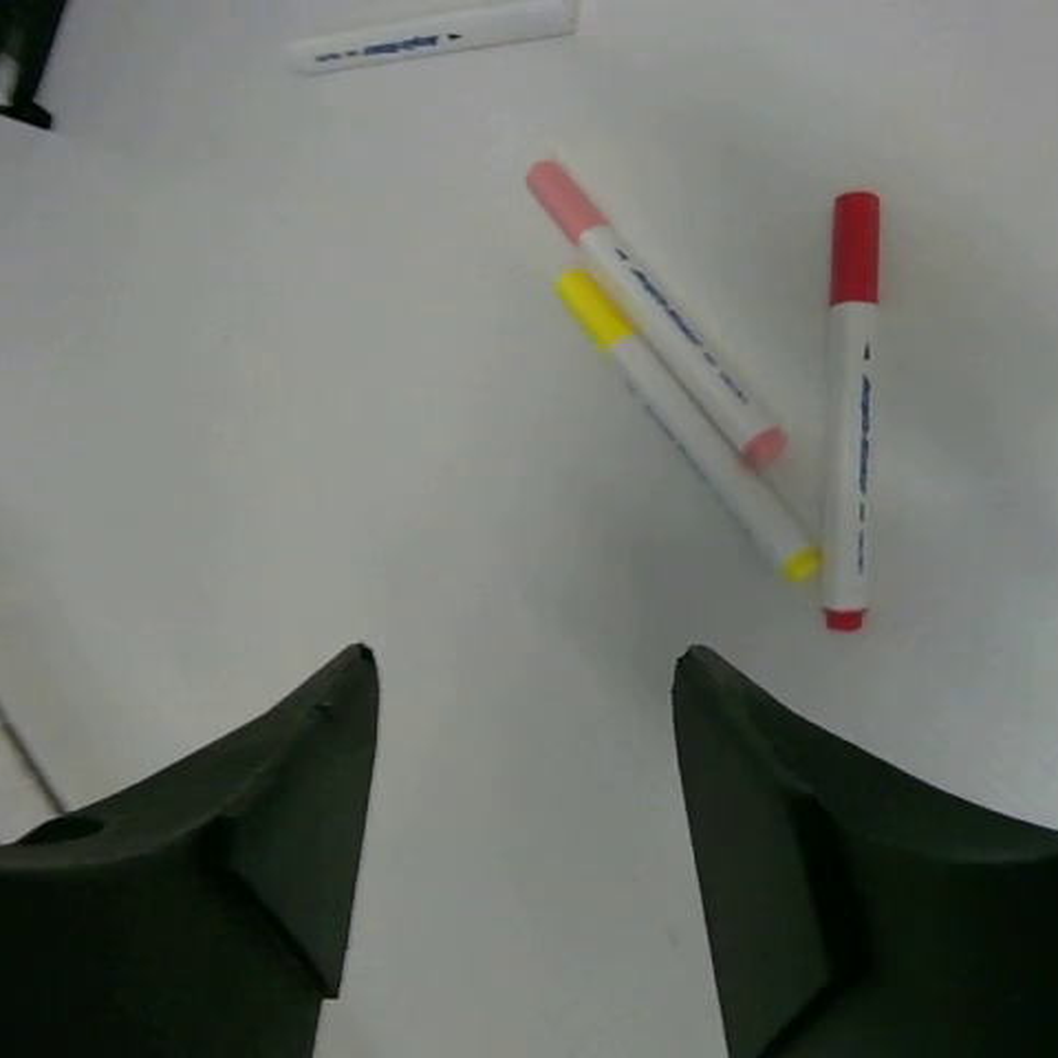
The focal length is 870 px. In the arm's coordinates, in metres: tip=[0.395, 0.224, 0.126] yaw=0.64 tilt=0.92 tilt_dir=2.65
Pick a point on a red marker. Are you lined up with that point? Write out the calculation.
Red marker: pixel (849, 408)
Spot straight below the gripper: (746, 589)
Offset right in the image ~ 0.031 m
Offset up in the image ~ 0.053 m
Image right, in the arm's axes = (cos(yaw), sin(yaw)) = (cos(0.64), sin(0.64)) = (0.802, 0.597)
Image up, in the arm's axes = (-sin(yaw), cos(yaw)) = (-0.597, 0.802)
Move = offset right * image right + offset up * image up = 0.031 * (0.802, 0.597) + 0.053 * (-0.597, 0.802) = (-0.007, 0.061) m
Goal = tip + move = (0.395, 0.224) + (-0.007, 0.061) = (0.388, 0.285) m
Length of the move = sqrt((-0.007)**2 + 0.061**2) = 0.061 m
Lined up (within 0.02 m)? 0.061 >= 0.02, so no
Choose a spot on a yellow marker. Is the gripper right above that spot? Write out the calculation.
Yellow marker: pixel (686, 426)
Spot straight below the gripper: (746, 589)
Offset right in the image ~ -0.017 m
Offset up in the image ~ 0.050 m
Image right, in the arm's axes = (cos(yaw), sin(yaw)) = (cos(0.64), sin(0.64)) = (0.802, 0.597)
Image up, in the arm's axes = (-sin(yaw), cos(yaw)) = (-0.597, 0.802)
Move = offset right * image right + offset up * image up = -0.017 * (0.802, 0.597) + 0.050 * (-0.597, 0.802) = (-0.043, 0.030) m
Goal = tip + move = (0.395, 0.224) + (-0.043, 0.030) = (0.352, 0.254) m
Length of the move = sqrt((-0.043)**2 + 0.030**2) = 0.052 m
Lined up (within 0.02 m)? 0.052 >= 0.02, so no
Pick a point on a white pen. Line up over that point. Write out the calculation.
White pen: pixel (435, 36)
Spot straight below the gripper: (746, 589)
Offset right in the image ~ -0.108 m
Offset up in the image ~ 0.191 m
Image right, in the arm's axes = (cos(yaw), sin(yaw)) = (cos(0.64), sin(0.64)) = (0.802, 0.597)
Image up, in the arm's axes = (-sin(yaw), cos(yaw)) = (-0.597, 0.802)
Move = offset right * image right + offset up * image up = -0.108 * (0.802, 0.597) + 0.191 * (-0.597, 0.802) = (-0.201, 0.089) m
Goal = tip + move = (0.395, 0.224) + (-0.201, 0.089) = (0.194, 0.313) m
Length of the move = sqrt((-0.201)**2 + 0.089**2) = 0.220 m
Lined up before moving (within 0.02 m)? 0.220 >= 0.02, so no
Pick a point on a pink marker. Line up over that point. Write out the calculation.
Pink marker: pixel (655, 311)
Spot straight below the gripper: (746, 589)
Offset right in the image ~ -0.027 m
Offset up in the image ~ 0.086 m
Image right, in the arm's axes = (cos(yaw), sin(yaw)) = (cos(0.64), sin(0.64)) = (0.802, 0.597)
Image up, in the arm's axes = (-sin(yaw), cos(yaw)) = (-0.597, 0.802)
Move = offset right * image right + offset up * image up = -0.027 * (0.802, 0.597) + 0.086 * (-0.597, 0.802) = (-0.073, 0.053) m
Goal = tip + move = (0.395, 0.224) + (-0.073, 0.053) = (0.322, 0.277) m
Length of the move = sqrt((-0.073)**2 + 0.053**2) = 0.090 m
Lined up before moving (within 0.02 m)? 0.090 >= 0.02, so no
